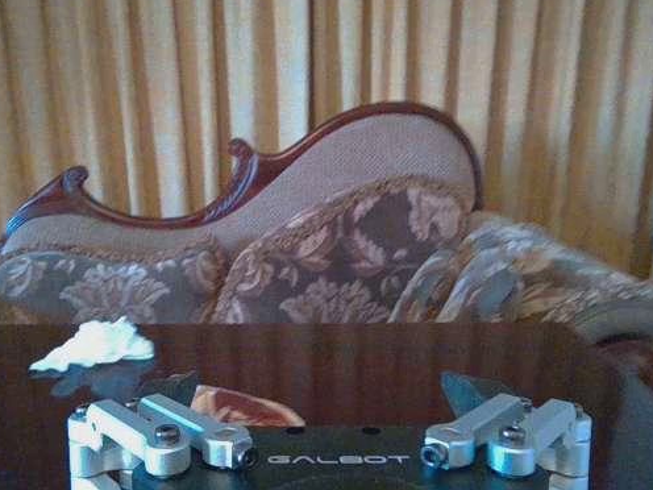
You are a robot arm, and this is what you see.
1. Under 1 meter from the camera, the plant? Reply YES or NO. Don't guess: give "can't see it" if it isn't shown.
can't see it
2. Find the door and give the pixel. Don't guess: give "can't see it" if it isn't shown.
can't see it
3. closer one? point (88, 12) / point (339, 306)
Point (339, 306)
